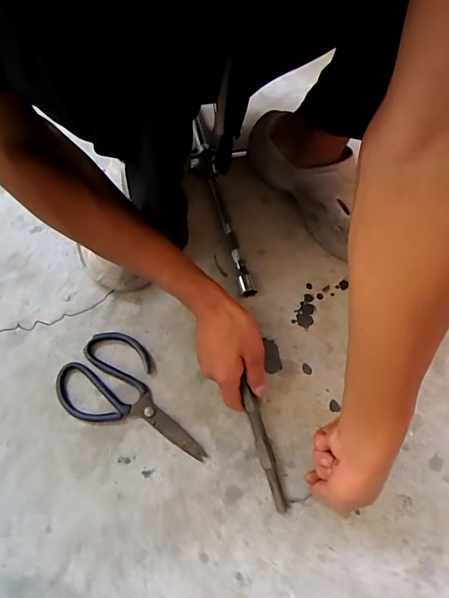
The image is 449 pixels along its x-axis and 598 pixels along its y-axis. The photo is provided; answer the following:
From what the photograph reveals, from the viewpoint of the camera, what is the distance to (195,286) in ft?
1.390

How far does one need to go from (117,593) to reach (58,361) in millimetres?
258

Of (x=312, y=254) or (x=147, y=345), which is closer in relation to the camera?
(x=147, y=345)

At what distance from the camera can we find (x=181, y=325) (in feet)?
1.757

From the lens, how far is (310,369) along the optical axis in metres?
0.525

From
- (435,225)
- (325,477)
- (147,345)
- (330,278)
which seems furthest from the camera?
(330,278)

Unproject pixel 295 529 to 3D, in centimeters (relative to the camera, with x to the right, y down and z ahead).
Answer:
(7.9, 25.6, 44.0)

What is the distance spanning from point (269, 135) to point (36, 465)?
1.755 feet

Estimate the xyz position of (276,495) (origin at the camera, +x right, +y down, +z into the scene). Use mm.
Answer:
(58, 220, 443)

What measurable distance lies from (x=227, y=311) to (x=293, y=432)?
0.179 m

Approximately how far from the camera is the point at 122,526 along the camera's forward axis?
1.396 ft

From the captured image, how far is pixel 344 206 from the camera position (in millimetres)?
567

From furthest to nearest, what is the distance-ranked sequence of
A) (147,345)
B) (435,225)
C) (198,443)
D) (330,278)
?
(330,278)
(147,345)
(198,443)
(435,225)

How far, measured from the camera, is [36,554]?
403 millimetres

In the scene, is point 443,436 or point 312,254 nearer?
point 443,436

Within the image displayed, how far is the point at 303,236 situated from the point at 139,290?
266 mm

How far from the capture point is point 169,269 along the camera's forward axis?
41.4cm

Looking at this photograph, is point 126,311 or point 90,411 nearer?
point 90,411

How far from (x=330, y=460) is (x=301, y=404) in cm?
10.8

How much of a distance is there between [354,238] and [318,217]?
1.083 feet

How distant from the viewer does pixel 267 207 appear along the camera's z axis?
2.081 feet

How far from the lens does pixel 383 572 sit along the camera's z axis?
435mm

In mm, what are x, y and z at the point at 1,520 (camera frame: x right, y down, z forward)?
(-232, 230, 413)
